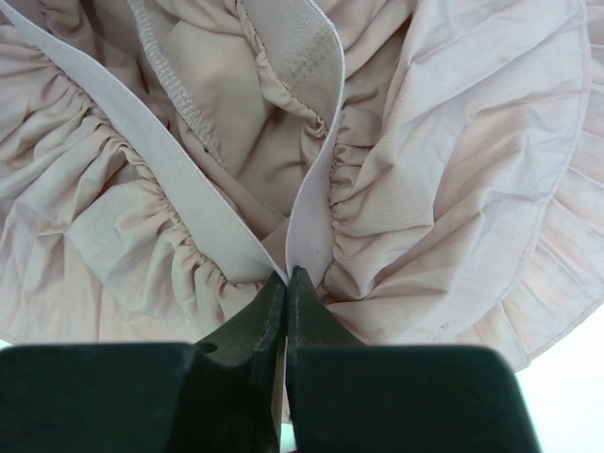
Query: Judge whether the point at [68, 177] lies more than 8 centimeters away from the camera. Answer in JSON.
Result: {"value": true}
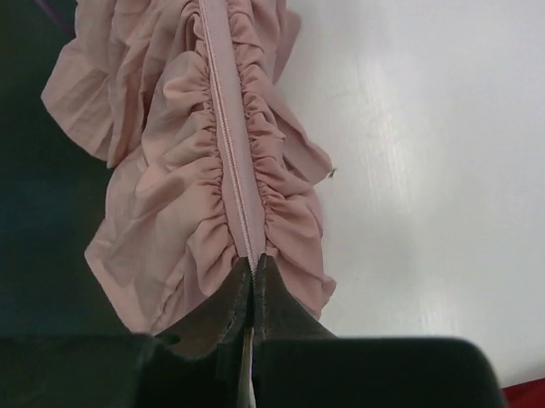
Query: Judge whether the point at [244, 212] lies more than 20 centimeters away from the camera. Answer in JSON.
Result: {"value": false}
